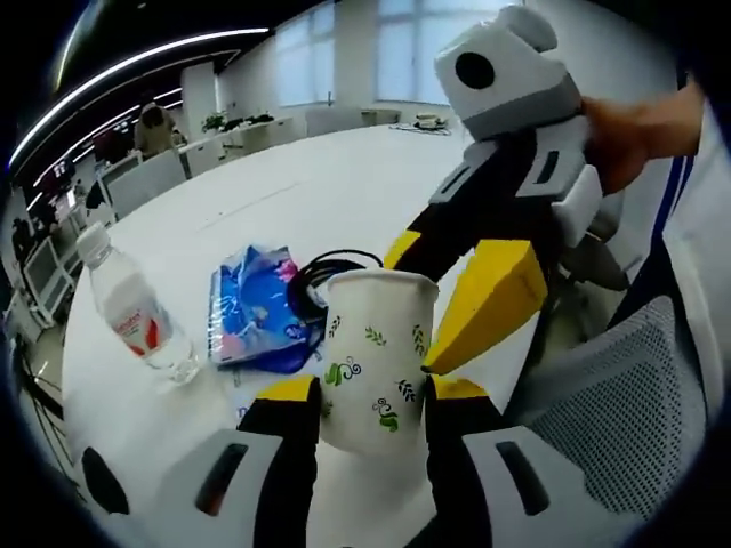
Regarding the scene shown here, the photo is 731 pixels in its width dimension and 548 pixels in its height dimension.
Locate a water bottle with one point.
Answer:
(131, 308)

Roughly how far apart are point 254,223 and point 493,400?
0.452 metres

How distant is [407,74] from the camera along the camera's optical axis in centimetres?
193.3

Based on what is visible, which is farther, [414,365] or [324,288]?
[324,288]

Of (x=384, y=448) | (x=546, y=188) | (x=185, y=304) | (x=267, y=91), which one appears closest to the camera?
(x=546, y=188)

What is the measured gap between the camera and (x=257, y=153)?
920 mm

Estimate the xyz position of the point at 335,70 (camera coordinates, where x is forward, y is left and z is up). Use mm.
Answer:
(2350, 503, 2690)

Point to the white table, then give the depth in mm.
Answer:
(320,171), 617 mm

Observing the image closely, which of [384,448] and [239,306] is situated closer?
[384,448]

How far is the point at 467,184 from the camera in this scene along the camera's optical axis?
0.376 ft

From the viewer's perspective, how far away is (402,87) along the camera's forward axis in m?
2.057

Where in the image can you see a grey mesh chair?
(617, 400)

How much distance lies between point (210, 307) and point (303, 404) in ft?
0.668

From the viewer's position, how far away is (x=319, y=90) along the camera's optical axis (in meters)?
2.688

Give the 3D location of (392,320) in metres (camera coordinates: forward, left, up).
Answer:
(0.093, -0.008, -0.019)

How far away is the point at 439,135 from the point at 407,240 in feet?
4.518

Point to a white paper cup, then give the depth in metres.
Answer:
(371, 343), 0.091 metres

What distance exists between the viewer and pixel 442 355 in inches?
2.85

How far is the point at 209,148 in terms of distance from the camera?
2226 millimetres

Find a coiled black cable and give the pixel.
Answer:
(326, 274)

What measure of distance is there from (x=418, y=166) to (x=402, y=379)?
68.6cm

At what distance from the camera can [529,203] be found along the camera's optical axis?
70 millimetres

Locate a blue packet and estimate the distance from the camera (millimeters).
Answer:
(257,308), 221 millimeters
